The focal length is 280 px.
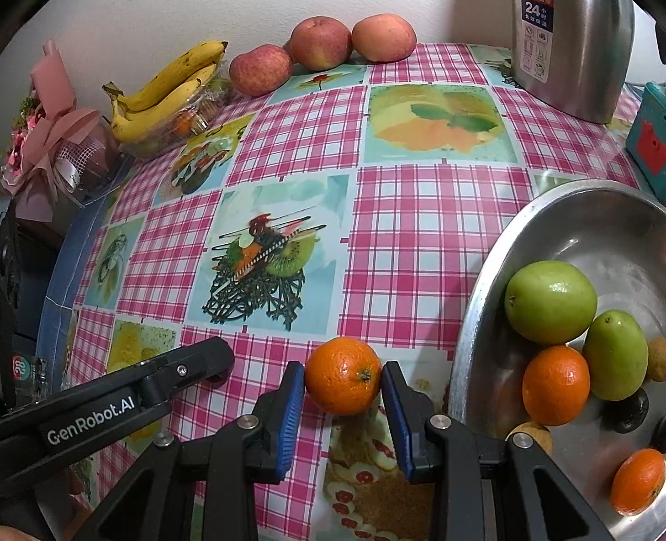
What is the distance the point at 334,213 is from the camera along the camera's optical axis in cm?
18.3

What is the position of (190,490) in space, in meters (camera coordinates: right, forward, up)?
(-0.043, 0.055, -0.063)

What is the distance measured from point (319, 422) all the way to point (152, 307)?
177 millimetres

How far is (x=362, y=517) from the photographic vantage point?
4.03 inches

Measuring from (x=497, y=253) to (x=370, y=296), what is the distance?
0.236 feet

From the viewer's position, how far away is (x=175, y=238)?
0.233 metres

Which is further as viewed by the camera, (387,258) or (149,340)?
(149,340)

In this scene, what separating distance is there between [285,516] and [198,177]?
300 mm

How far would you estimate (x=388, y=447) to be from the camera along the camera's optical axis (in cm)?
11.7

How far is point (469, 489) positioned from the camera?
0.043 m

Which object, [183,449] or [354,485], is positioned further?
[354,485]

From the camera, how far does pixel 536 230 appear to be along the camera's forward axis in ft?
0.361

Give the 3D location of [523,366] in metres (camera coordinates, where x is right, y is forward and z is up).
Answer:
(0.095, 0.110, -0.046)

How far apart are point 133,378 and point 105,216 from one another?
0.409 metres

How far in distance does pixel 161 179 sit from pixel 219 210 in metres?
0.151

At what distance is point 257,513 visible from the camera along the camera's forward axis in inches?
4.56

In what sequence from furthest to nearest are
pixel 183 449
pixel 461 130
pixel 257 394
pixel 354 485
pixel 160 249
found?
1. pixel 160 249
2. pixel 461 130
3. pixel 257 394
4. pixel 354 485
5. pixel 183 449

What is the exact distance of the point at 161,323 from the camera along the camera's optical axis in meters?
0.198

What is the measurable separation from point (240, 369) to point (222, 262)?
82mm

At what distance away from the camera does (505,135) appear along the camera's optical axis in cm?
16.7

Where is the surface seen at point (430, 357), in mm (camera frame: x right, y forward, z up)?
(49, 129, -43)

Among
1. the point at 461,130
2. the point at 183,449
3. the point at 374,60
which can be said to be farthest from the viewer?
the point at 374,60

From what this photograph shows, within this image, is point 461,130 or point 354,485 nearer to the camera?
point 354,485
